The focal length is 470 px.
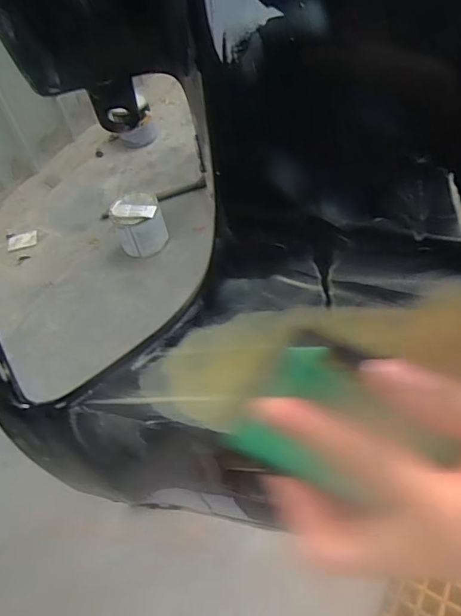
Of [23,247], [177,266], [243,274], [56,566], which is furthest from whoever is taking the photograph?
[23,247]

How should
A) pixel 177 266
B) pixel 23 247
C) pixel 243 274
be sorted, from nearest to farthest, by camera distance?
1. pixel 243 274
2. pixel 177 266
3. pixel 23 247

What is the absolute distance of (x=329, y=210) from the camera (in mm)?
207

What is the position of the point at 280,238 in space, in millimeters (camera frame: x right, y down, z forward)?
(23, -31, 212)

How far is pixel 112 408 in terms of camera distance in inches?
10.59

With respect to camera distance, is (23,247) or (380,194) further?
(23,247)

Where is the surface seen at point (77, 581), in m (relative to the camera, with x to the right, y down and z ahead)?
(-0.316, 0.563, 0.965)

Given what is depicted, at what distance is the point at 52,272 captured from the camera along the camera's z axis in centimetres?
167.2

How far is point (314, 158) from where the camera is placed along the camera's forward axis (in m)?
0.203

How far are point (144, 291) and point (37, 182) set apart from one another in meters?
0.890

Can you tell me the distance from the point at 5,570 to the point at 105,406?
930 mm

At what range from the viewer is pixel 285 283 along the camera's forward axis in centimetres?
21.9

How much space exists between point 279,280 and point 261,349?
3.8 centimetres

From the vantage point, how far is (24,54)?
242 mm

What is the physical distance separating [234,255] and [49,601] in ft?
3.365

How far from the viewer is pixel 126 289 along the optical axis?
58.58 inches

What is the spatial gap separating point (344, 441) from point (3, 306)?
1.421m

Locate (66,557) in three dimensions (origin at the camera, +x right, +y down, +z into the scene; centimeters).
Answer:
(-34.3, 52.2, 97.9)

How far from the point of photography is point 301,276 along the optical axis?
0.217m

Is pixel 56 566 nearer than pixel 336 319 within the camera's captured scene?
No

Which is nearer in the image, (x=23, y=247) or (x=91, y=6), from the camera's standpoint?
(x=91, y=6)

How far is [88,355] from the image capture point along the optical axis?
1.319 meters

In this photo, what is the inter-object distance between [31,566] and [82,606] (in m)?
0.133
